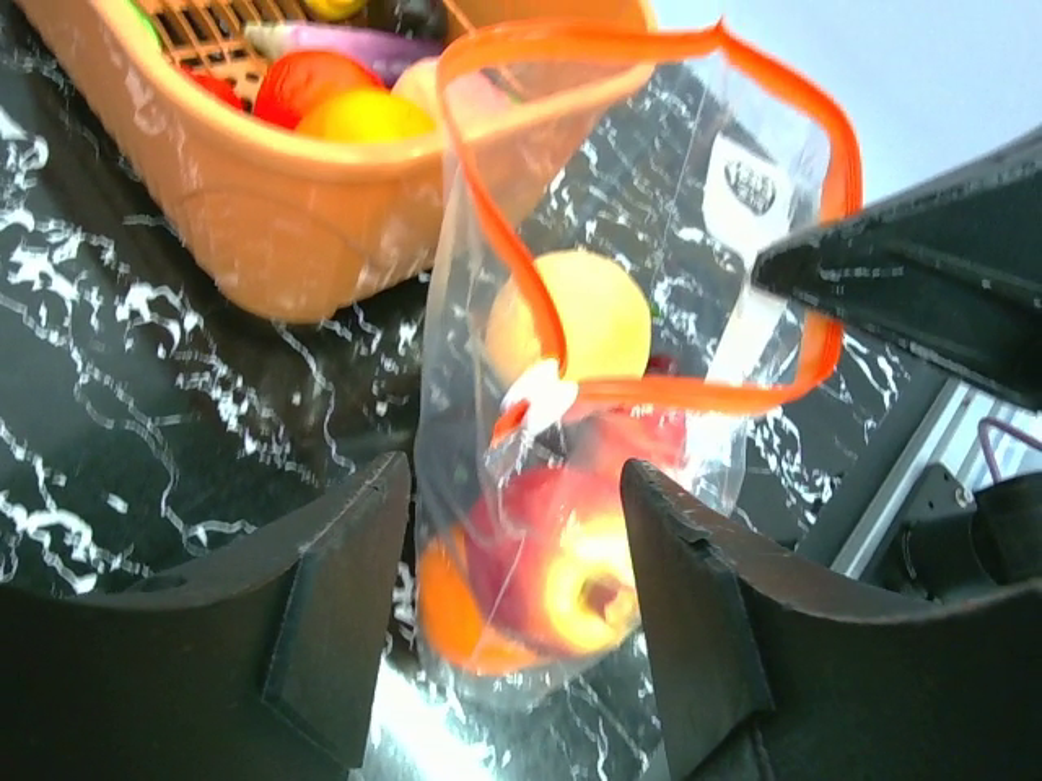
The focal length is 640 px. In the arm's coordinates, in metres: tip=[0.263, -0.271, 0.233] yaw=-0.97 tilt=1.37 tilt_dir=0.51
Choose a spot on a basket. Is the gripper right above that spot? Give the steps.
Basket: pixel (302, 226)
Where the gripper would land: (360, 614)
Gap right in the image ~ -0.062 m
Gap up in the image ~ 0.143 m
Image right, in the arm's axes = (cos(yaw), sin(yaw)) = (cos(-0.97), sin(-0.97)) = (0.565, -0.825)
Image up, in the arm's axes = (-sin(yaw), cos(yaw)) = (0.825, 0.565)
Move = gap right * image right + gap up * image up = -0.062 * (0.565, -0.825) + 0.143 * (0.825, 0.565) = (0.083, 0.132) m
Target = tip + move = (0.263, -0.271) + (0.083, 0.132) = (0.346, -0.139) m
Length of the move = sqrt(0.083**2 + 0.132**2) = 0.156 m
Lined up (within 0.02 m)? 0.156 >= 0.02, so no
